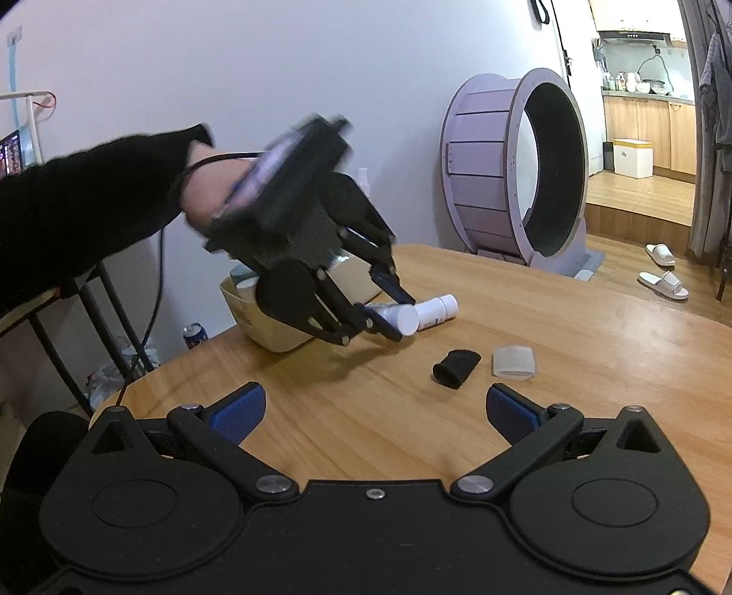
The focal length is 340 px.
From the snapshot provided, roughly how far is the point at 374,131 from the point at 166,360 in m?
0.971

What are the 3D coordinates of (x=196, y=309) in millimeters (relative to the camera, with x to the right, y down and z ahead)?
(-483, 34, 894)

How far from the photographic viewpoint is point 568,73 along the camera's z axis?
1764 mm

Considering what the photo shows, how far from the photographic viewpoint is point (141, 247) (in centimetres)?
75.6

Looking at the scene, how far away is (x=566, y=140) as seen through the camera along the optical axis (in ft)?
4.283

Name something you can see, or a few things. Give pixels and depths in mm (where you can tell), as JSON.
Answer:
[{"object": "soft black cloth roll", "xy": [456, 367], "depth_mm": 279}, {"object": "wooden tabletop", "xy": [573, 329], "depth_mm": 299}, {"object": "big purple wheel", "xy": [512, 182], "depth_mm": 951}, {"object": "cloudy see-through plastic box", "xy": [512, 361]}, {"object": "cream tub", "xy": [274, 326]}, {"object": "held bottle", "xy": [399, 317], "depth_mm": 321}]

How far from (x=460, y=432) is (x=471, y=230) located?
1.089 metres

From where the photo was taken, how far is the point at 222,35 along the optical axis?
0.683 metres

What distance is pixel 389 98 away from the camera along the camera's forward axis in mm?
1054

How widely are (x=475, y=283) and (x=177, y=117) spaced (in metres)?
0.826

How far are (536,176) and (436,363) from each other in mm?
1655

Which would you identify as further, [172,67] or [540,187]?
[540,187]

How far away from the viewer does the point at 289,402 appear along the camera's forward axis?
303 mm

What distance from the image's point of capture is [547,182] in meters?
1.496

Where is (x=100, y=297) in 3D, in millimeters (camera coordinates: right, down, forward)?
(-705, -5, 713)

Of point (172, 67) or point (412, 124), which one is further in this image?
point (412, 124)

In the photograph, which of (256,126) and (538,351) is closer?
(538,351)

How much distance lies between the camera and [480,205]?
1.086m
